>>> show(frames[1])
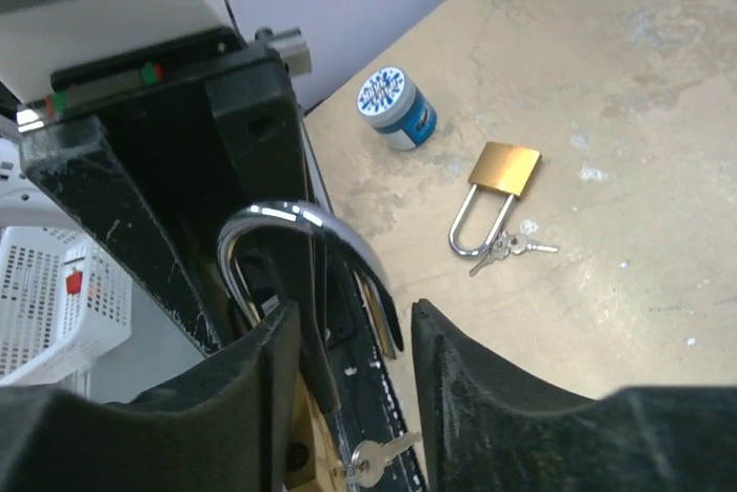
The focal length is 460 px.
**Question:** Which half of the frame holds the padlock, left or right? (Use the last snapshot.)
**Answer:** right

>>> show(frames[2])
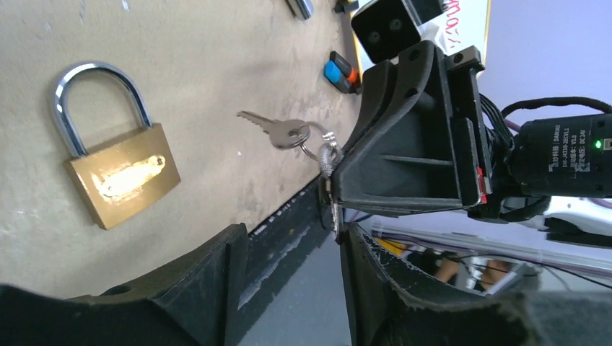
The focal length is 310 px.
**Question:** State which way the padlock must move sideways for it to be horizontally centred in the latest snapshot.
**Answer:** right

